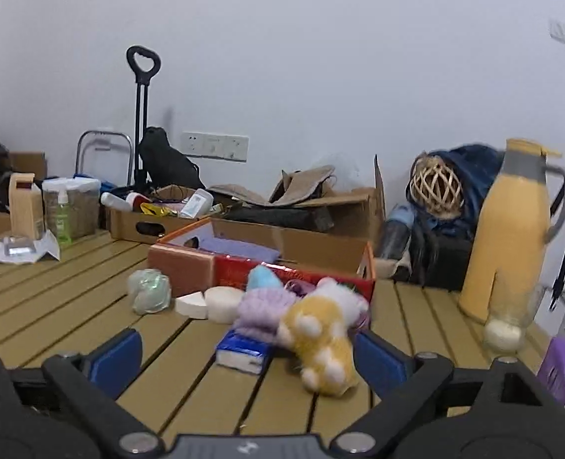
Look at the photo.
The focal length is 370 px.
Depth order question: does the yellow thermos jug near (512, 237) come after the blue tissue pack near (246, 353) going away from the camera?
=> yes
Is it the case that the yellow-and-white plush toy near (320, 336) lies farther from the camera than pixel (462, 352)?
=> no
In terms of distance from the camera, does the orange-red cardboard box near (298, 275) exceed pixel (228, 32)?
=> no
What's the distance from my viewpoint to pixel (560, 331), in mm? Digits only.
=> 1045
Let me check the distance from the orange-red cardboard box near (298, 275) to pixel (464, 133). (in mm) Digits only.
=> 959
